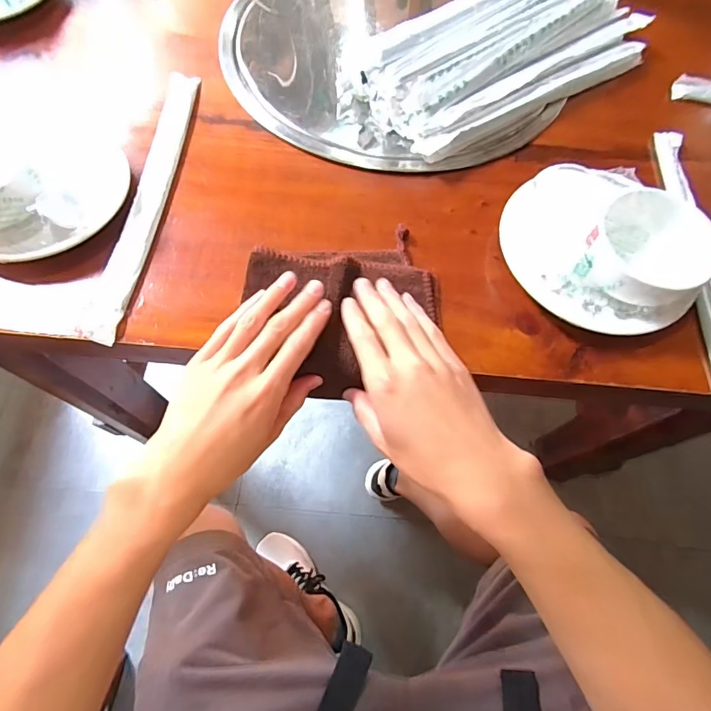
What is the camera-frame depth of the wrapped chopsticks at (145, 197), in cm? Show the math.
Edges: (191, 77), (97, 342)
Real size parallel to the image plane ≈ 25.3 cm
Apparent size = √((191 − 97)² + (342 − 77)²) = 281 px
Focal length ≈ 440 px
Distance = focal length × real size ÷ apparent size = 440 × 25.3 ÷ 281 = 39.6 cm
